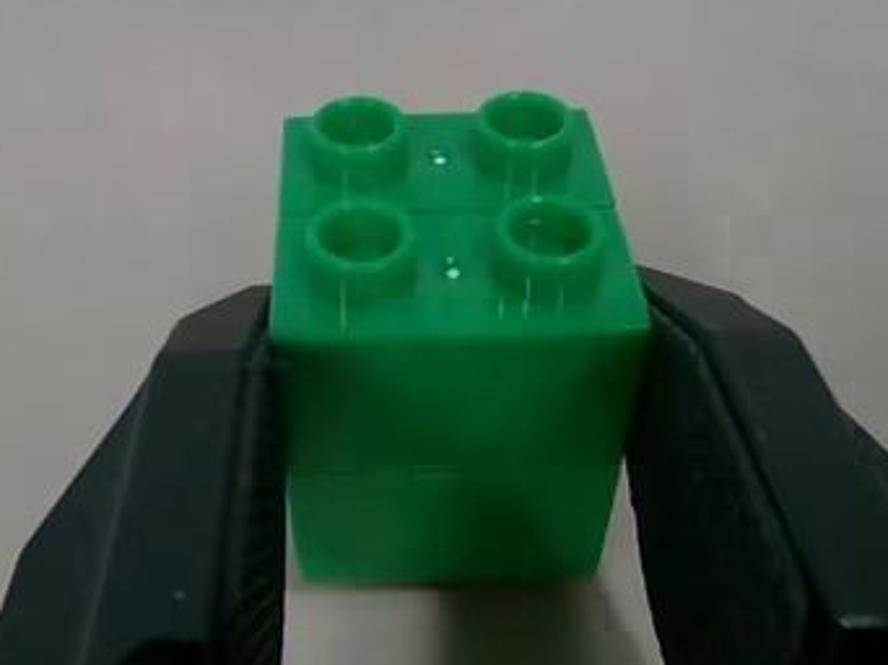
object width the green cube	30 mm.
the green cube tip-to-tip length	47 mm.
